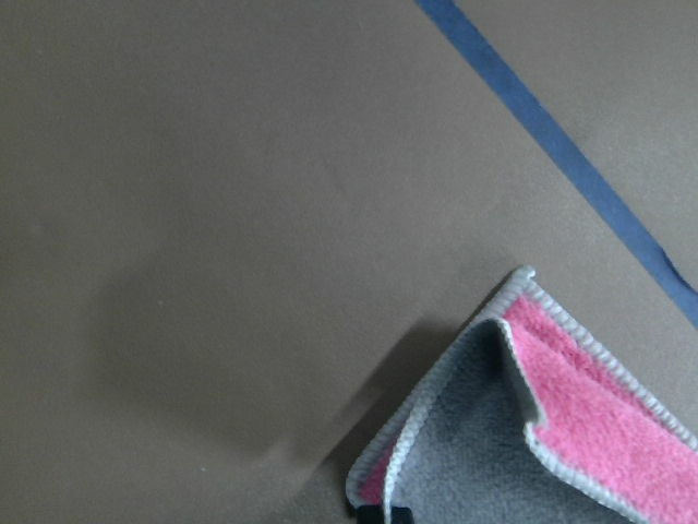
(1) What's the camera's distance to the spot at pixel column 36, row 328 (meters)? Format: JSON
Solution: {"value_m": 0.154}
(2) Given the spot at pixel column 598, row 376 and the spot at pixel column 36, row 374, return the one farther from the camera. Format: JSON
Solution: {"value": "spot at pixel column 598, row 376"}
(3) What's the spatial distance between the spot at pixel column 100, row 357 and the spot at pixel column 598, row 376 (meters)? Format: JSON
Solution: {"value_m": 0.171}
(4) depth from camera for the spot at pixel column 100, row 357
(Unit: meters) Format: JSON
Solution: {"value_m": 0.157}
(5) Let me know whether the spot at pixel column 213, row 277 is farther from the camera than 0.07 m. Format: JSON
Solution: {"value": true}
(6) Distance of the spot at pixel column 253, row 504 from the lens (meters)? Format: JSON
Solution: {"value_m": 0.167}
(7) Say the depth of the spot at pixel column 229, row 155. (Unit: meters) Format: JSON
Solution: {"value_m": 0.162}
